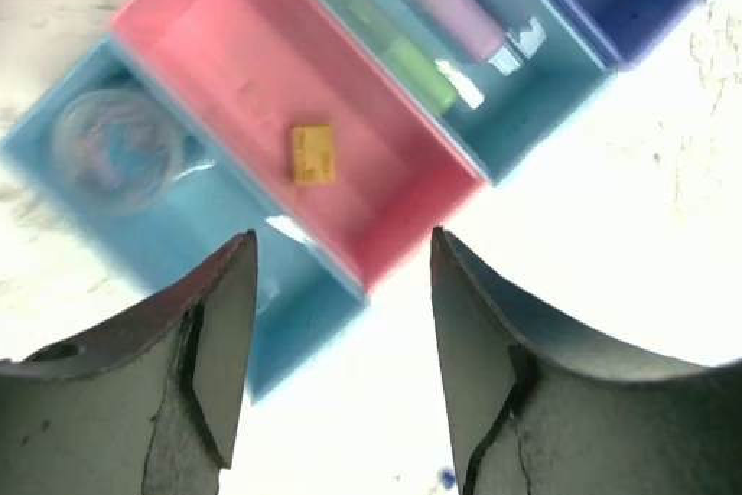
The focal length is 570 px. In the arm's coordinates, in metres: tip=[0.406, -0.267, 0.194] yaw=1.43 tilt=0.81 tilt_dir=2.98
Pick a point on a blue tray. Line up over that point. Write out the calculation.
Blue tray: at (306, 300)
Going straight down, the gripper lands at: (342, 183)
Error right in the picture ≈ -0.020 m
Error up in the picture ≈ -0.063 m
Picture right, in the arm's axes = (cos(yaw), sin(yaw)) = (cos(1.43), sin(1.43)) = (0.140, 0.990)
Picture up, in the arm's axes = (-sin(yaw), cos(yaw)) = (-0.990, 0.140)
Move = error right × picture right + error up × picture up = -0.020 × (0.140, 0.990) + (-0.063) × (-0.990, 0.140) = (0.060, -0.029) m
Goal = tip + move = (0.406, -0.267) + (0.060, -0.029) = (0.466, -0.296) m
Distance to move = √(0.060² + (-0.029)²) = 0.067 m
Lined up to begin with (within 0.02 m)? 0.067 ≥ 0.02, so no
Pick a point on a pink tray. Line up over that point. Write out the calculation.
Pink tray: at (230, 32)
Going straight down, the gripper lands at: (342, 183)
Error right in the picture ≈ -0.060 m
Error up in the picture ≈ 0.083 m
Picture right, in the arm's axes = (cos(yaw), sin(yaw)) = (cos(1.43), sin(1.43)) = (0.140, 0.990)
Picture up, in the arm's axes = (-sin(yaw), cos(yaw)) = (-0.990, 0.140)
Move = error right × picture right + error up × picture up = -0.060 × (0.140, 0.990) + 0.083 × (-0.990, 0.140) = (-0.091, -0.048) m
Goal = tip + move = (0.406, -0.267) + (-0.091, -0.048) = (0.315, -0.315) m
Distance to move = √((-0.091)² + (-0.048)²) = 0.103 m
Lined up to begin with (within 0.02 m)? 0.103 ≥ 0.02, so no
